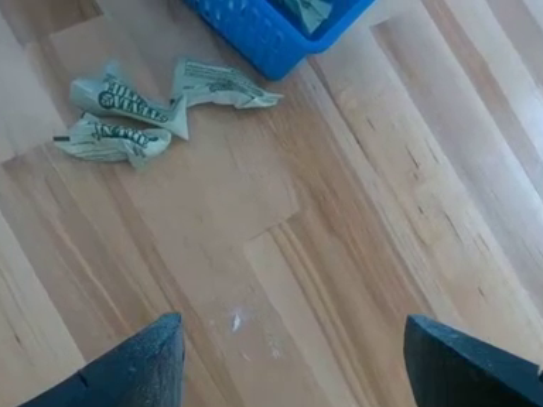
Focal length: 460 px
(1) How far does the arm still need to advance before the fingertips are even with the pale green packet at pixel 204,84?
Solution: 15.1 cm
(2) How far does the arm still need to advance before the fingertips are even with the blue basket at pixel 245,19?
Solution: 15.0 cm
(3) Test item: indicate whether the blue basket at pixel 245,19 is located left or right of the gripper.
Solution: left
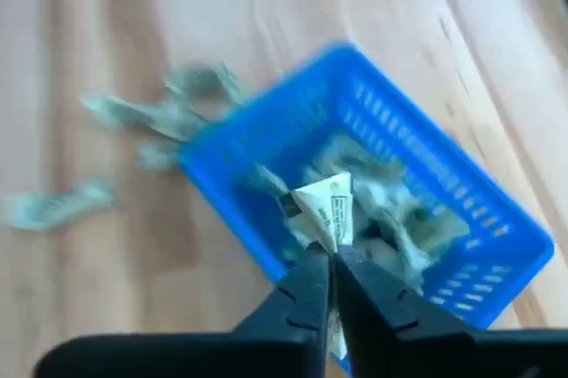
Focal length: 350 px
(4) How far does the arm still need to advance before the fingertips are even with the blue basket at pixel 337,97?
Solution: 13.3 cm
(5) Test item: indicate whether the blue basket at pixel 337,97 is located left or right of the gripper.
Solution: right
